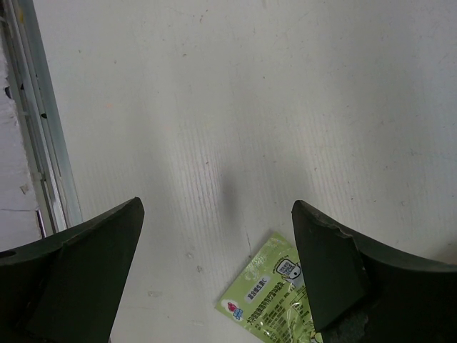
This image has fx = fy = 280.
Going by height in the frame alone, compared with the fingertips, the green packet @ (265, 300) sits lower.
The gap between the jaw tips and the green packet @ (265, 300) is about 0.135 meters.
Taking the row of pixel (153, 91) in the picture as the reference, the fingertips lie below it.
